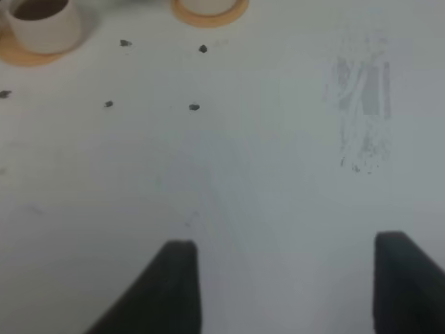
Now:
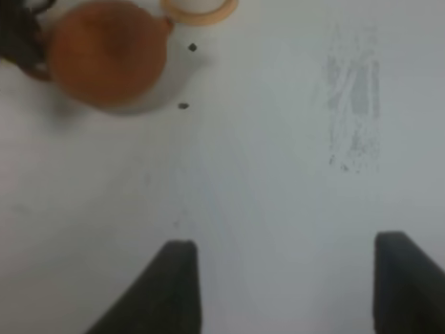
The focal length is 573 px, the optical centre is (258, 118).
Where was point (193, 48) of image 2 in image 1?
[203, 49]
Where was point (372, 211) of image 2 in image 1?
[383, 212]
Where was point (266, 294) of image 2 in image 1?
[276, 294]
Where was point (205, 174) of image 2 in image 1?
[215, 175]
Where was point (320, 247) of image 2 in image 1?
[330, 248]
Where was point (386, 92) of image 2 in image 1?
[397, 93]
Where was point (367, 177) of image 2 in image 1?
[377, 178]
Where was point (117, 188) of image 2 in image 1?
[128, 188]
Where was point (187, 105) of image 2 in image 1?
[198, 107]
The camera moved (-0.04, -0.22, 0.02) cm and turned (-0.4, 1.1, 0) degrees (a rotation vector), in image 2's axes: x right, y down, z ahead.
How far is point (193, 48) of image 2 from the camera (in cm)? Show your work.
Match in image 1: (203, 49)
Lens distortion: small
Corrected for the turn = (203, 49) rotated by (0.4, -1.1, 0) degrees = (192, 45)
Shift in y = 45 − 48 = -3 px, too small to triangulate
Depth by eye ≈ 50.7 cm
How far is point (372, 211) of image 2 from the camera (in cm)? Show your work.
Match in image 1: (383, 212)
Lens distortion: small
Corrected for the turn = (383, 212) rotated by (0.4, -1.1, 0) degrees = (371, 208)
Shift in y = 208 − 211 = -3 px, too small to triangulate
Depth by eye ≈ 38.9 cm
